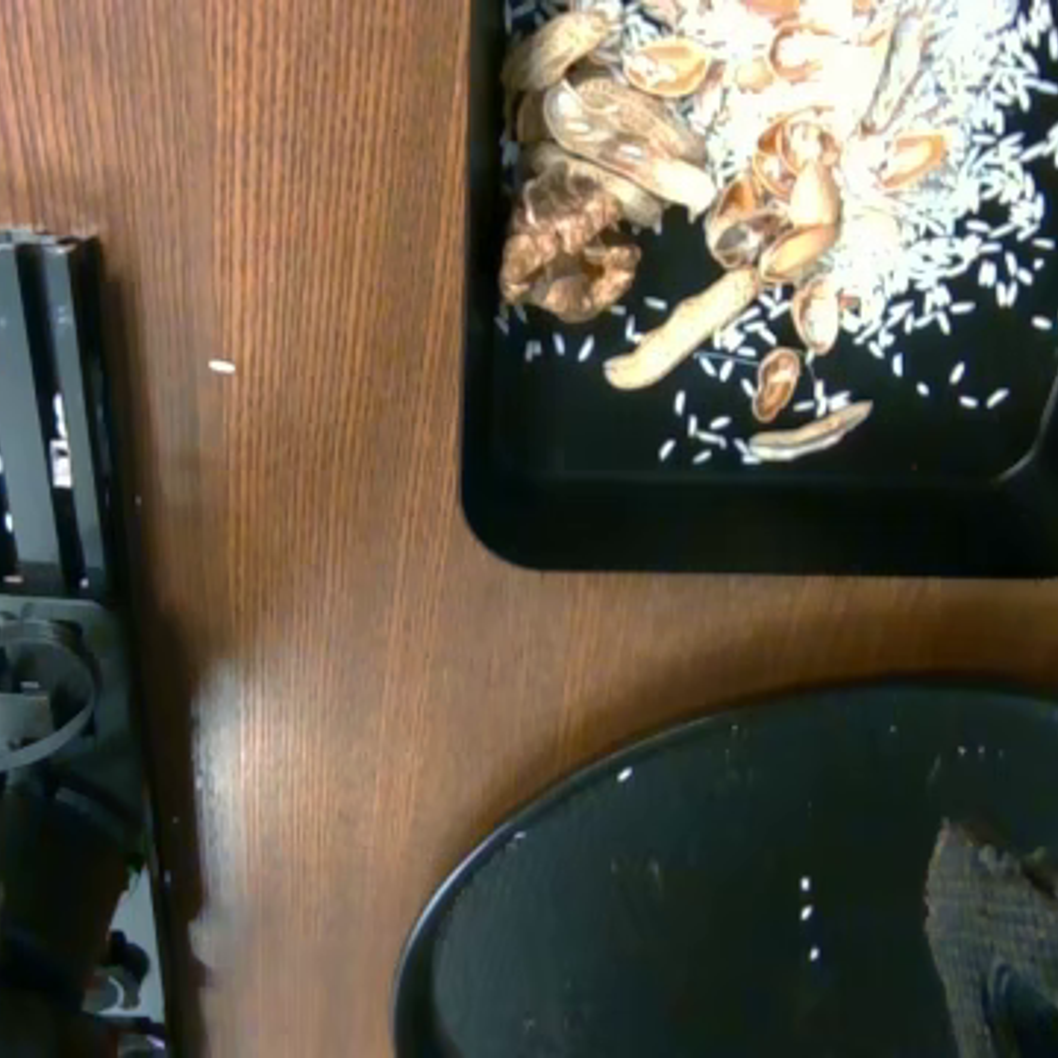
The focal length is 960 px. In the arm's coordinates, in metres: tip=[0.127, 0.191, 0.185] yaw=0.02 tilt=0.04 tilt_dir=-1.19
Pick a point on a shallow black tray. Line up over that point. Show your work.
Shallow black tray: pixel (956, 495)
Spot straight below the gripper: (461, 336)
Gap right in the image: about 0.153 m
Gap up in the image: about -0.052 m
Image right, in the arm's axes = (cos(yaw), sin(yaw)) = (cos(0.02), sin(0.02)) = (1.000, 0.020)
Image up, in the arm's axes = (-sin(yaw), cos(yaw)) = (-0.020, 1.000)
Move = gap right * image right + gap up * image up = 0.153 * (1.000, 0.020) + (-0.052) * (-0.020, 1.000) = (0.154, -0.049) m
New position = tip + move = (0.127, 0.191) + (0.154, -0.049) = (0.281, 0.142) m
Length of the move = sqrt(0.154^2 + (-0.049)^2) = 0.162 m
Already lined up (within 0.02 m)? 0.162 >= 0.02, so no
